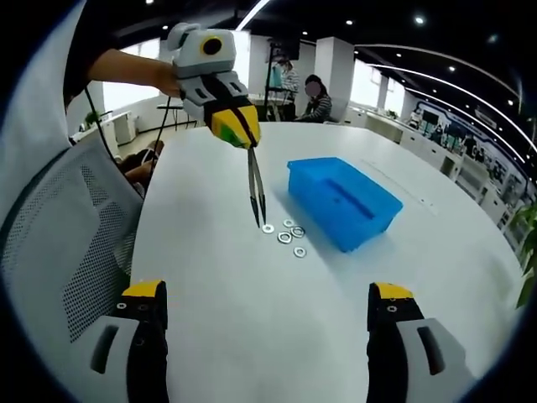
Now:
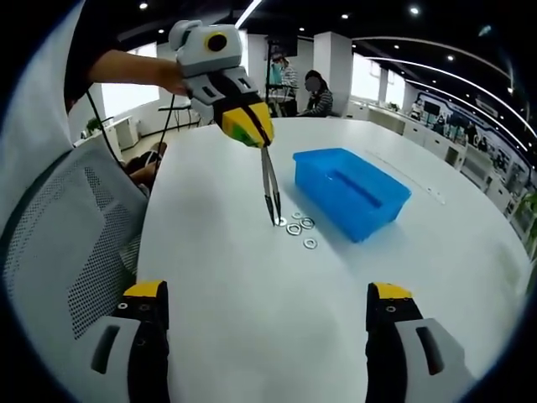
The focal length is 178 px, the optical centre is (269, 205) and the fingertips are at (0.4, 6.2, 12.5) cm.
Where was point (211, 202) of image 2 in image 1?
[204, 204]
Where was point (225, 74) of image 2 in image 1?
[217, 77]
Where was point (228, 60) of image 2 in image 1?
[221, 64]
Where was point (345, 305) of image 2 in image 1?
[333, 312]
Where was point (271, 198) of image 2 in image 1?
[256, 200]
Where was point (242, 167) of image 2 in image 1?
[236, 169]
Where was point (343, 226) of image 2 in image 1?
[333, 236]
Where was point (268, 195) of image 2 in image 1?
[253, 196]
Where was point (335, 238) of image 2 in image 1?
[324, 248]
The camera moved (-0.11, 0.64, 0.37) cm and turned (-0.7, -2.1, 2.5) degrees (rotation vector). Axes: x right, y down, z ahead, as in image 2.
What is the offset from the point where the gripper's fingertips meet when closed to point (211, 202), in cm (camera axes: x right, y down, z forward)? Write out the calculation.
In image 1: (204, 204)
Lens distortion: small
Without the rotation = (204, 204) rotated by (0.7, 2.1, -2.5) degrees = (211, 205)
Parallax in y = 205 - 202 = 3 px, too small to triangulate
Depth ~ 25.7 cm
Right of the camera ~ -8.7 cm
Down from the camera ~ -0.4 cm
Offset = (right, down, depth) - fingertips = (-8.7, -0.4, 25.7) - (0.4, 6.2, 12.5) = (-9.1, -6.6, 13.2) cm
Would the fingertips close on that exact spot? no
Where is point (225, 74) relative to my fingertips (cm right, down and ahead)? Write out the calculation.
In image 1: (217, 77)
Lens distortion: too large to triangulate
Depth ~ 16.7 cm
Right of the camera ~ -5.4 cm
Down from the camera ~ -15.9 cm
Offset = (right, down, depth) - fingertips = (-5.4, -15.9, 16.7) - (0.4, 6.2, 12.5) = (-5.8, -22.1, 4.2) cm
Would the fingertips close on that exact spot? no
